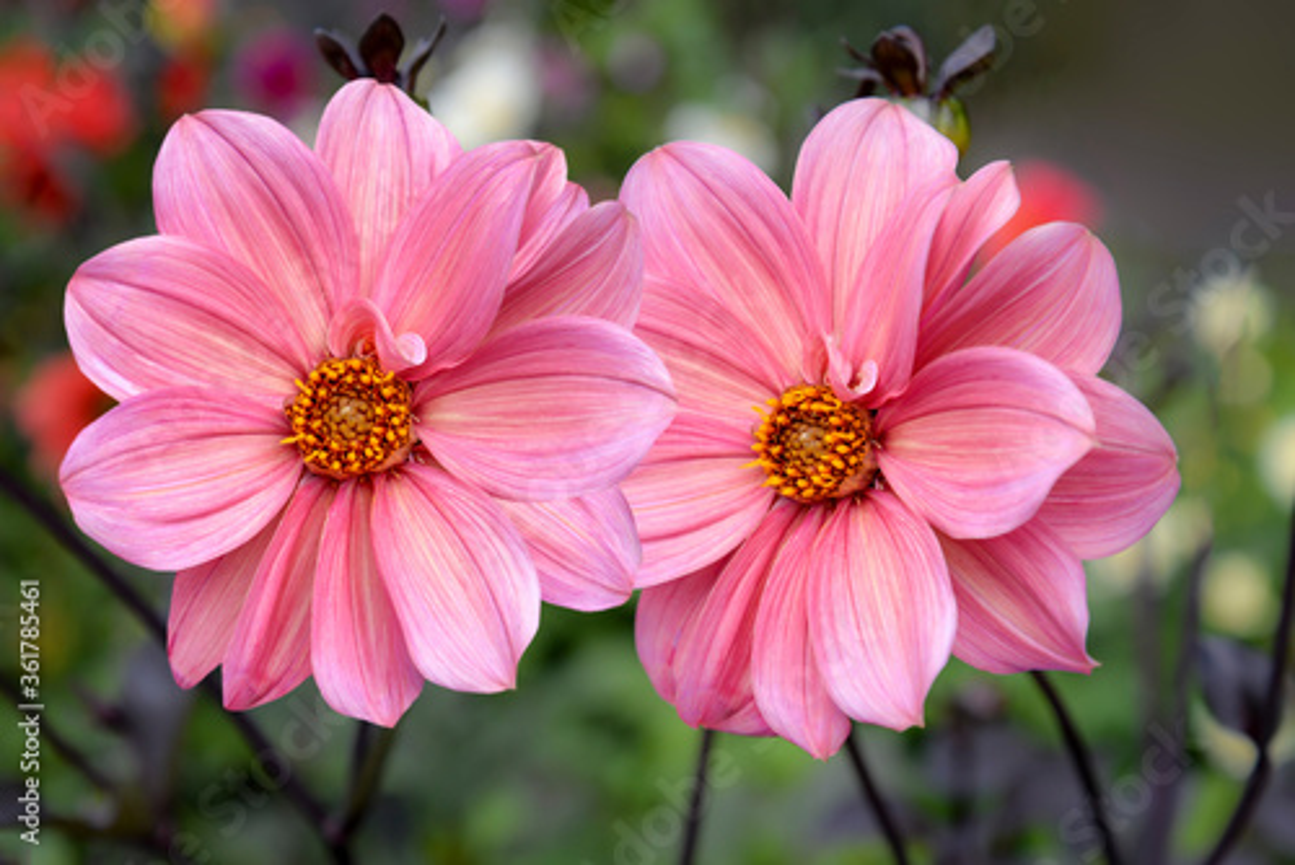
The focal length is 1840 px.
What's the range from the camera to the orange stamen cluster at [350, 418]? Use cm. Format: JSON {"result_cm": 27.0}
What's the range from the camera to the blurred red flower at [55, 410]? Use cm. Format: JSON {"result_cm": 60.1}
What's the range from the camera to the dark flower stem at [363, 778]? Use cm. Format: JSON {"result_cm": 31.9}
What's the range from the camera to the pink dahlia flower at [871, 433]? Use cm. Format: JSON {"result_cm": 28.4}
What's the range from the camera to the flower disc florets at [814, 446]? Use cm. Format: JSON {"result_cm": 27.8}
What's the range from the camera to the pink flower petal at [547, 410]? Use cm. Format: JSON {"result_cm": 26.1}
